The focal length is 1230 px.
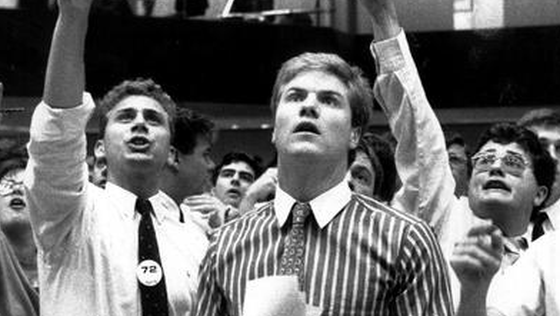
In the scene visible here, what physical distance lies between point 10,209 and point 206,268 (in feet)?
5.28

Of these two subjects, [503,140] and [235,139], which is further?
[235,139]

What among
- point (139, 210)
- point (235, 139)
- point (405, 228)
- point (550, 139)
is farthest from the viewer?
point (235, 139)

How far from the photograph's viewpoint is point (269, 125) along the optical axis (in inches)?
462

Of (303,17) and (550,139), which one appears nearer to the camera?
(550,139)

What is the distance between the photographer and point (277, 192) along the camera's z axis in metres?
2.77

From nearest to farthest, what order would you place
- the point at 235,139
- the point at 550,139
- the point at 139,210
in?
1. the point at 139,210
2. the point at 550,139
3. the point at 235,139

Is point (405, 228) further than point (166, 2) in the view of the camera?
No

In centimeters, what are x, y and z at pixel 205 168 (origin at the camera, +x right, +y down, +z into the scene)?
(-31, 4, 508)

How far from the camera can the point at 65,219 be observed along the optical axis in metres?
3.23

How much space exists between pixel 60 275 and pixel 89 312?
13cm

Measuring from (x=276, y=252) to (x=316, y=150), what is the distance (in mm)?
235

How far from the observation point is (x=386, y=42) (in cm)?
340

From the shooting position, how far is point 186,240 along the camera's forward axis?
11.9 ft

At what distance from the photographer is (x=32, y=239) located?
13.8ft

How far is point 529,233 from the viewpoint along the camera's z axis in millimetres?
4324

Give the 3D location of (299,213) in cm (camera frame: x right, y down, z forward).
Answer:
(4, 12, 267)

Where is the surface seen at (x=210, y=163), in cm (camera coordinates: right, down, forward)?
(-30, 2, 529)

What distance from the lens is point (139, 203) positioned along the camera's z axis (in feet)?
11.6

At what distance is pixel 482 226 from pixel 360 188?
200 cm

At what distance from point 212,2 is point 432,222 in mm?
8356

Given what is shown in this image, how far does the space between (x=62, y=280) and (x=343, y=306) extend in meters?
1.03

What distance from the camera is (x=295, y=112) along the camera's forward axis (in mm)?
2693
